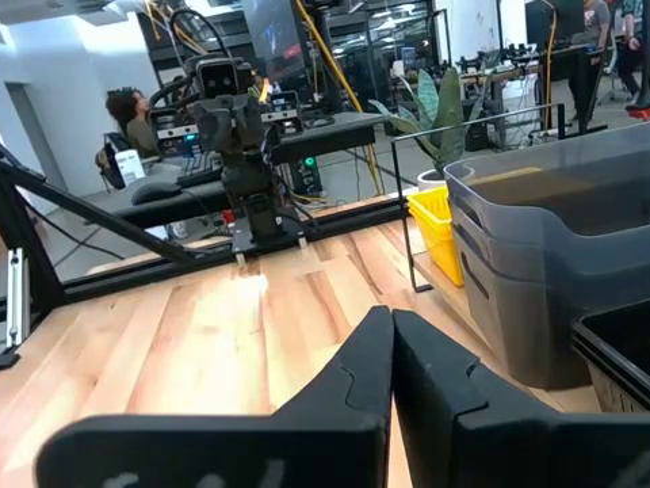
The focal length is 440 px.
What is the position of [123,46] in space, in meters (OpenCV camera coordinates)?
(-1.983, -1.952, 4.476)

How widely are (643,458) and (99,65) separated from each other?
5.298 m

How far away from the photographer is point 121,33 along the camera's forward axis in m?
4.436

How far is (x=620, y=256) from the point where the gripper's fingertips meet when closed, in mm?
190

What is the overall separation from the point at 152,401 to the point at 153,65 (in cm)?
477.7

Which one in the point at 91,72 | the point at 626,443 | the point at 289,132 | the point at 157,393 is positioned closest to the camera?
the point at 626,443

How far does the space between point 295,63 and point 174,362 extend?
91.4 cm

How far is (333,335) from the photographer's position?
0.471 m

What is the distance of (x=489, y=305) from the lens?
293 mm

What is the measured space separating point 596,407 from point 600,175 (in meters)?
0.200

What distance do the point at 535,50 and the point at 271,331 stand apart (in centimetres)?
419.7

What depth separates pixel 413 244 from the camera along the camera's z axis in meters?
0.598

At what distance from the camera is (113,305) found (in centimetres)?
68.4

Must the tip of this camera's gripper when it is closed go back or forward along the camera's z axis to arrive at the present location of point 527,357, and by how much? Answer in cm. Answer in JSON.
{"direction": "forward", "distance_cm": 16.4}

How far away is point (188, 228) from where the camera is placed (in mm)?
1075

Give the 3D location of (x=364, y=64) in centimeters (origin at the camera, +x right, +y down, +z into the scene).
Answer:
(39.2, -173.0, 421.9)

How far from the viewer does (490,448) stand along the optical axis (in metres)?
0.049

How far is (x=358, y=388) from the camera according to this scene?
0.213 feet

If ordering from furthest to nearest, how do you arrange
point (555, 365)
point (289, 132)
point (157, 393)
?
1. point (289, 132)
2. point (157, 393)
3. point (555, 365)

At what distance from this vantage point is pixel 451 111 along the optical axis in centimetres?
63.6

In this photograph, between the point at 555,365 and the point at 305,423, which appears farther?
the point at 555,365

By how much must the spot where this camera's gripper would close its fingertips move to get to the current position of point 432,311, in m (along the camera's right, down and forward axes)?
(0.100, 0.054, 0.364)

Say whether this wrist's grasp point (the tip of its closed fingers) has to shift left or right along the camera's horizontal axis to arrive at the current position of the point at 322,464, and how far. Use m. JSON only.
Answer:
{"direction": "left", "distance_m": 0.018}

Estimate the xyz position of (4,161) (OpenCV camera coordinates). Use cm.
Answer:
(-45.6, -11.7, 65.6)

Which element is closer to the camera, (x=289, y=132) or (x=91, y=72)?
(x=289, y=132)

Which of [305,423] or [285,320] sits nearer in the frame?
[305,423]

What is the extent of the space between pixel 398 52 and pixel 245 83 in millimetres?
4055
